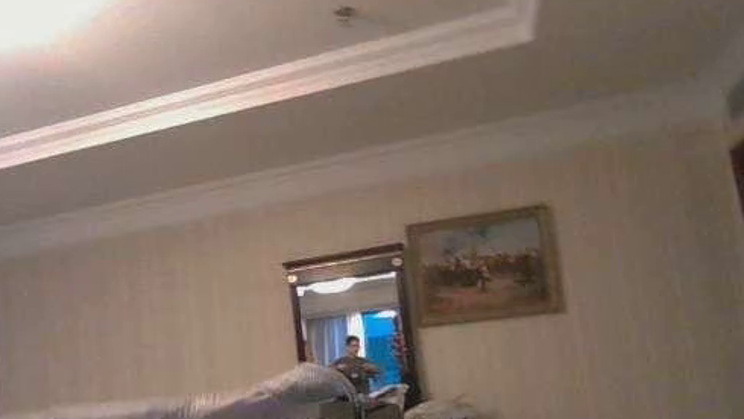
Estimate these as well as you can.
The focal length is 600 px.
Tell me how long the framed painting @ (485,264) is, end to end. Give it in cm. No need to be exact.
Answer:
Roughly 87 cm at its longest.
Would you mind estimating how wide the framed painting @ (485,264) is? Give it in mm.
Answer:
Somewhere near 618 mm.
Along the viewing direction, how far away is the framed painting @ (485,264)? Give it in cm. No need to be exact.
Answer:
Close to 348 cm.
